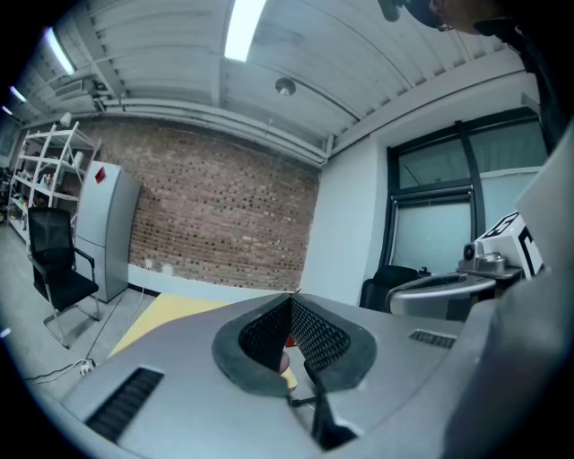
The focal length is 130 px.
lens-to-surface at [200, 251] distance (metres): 1.6
viewer distance to the surface at [179, 249] (metres): 1.5
depth at the surface at [277, 275] (metres): 2.0
3D dist the surface at [200, 251] to the surface at [179, 249] (metres): 0.3
the surface at [406, 279] distance from the surface at [252, 233] (metres): 1.8
spatial distance the surface at [277, 275] to the surface at [265, 208] (metres): 1.0
the surface at [187, 198] depth (metres): 1.5
closest between the surface at [406, 279] and the surface at [265, 208]: surface at [406, 279]
